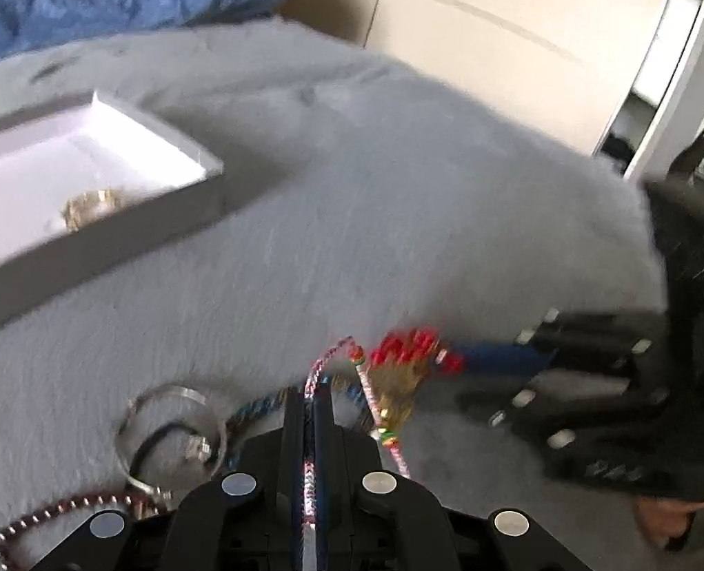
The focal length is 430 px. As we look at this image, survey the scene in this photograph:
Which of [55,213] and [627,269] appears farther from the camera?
[627,269]

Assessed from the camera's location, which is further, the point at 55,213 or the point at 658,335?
the point at 55,213

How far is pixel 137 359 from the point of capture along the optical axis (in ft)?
0.562

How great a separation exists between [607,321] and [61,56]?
2.466 ft

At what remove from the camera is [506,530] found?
0.063 metres

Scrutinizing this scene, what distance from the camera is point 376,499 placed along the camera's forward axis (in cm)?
7.1

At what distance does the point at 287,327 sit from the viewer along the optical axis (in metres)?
0.213

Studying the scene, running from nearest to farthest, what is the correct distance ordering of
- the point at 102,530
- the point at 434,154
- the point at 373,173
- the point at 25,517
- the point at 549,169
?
the point at 102,530 → the point at 25,517 → the point at 373,173 → the point at 434,154 → the point at 549,169

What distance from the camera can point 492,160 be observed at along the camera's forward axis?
0.495 meters

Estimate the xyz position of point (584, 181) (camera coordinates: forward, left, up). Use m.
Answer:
(0.531, -0.334, 0.148)

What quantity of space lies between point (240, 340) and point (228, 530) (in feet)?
0.455

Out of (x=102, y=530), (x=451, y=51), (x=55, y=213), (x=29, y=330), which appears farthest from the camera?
(x=451, y=51)

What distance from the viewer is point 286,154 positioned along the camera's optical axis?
0.356 m

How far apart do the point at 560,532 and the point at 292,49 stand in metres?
0.804

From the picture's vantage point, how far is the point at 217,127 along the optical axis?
368mm

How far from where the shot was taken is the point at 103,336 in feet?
0.569

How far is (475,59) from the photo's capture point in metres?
1.171

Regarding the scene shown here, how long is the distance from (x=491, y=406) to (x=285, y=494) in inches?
4.58

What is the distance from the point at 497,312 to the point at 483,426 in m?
0.096

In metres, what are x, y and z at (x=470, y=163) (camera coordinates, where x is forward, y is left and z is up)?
(0.462, -0.138, 0.139)

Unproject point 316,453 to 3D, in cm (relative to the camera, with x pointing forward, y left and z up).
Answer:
(8.9, 0.7, -3.7)

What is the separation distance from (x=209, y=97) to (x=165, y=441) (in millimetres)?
403

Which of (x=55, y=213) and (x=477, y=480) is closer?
(x=477, y=480)
